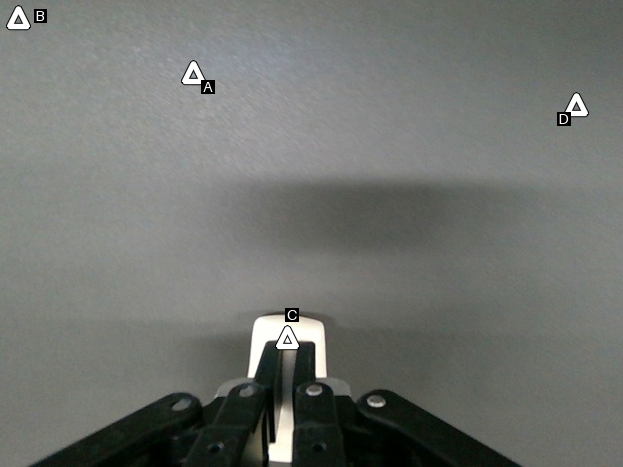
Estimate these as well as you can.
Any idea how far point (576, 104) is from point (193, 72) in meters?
0.159 m
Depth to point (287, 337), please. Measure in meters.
0.162 m
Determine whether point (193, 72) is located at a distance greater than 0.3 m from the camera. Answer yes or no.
no
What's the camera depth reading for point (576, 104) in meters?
0.155 m
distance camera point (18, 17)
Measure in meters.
0.147 m
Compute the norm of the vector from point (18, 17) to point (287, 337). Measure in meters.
0.167 m
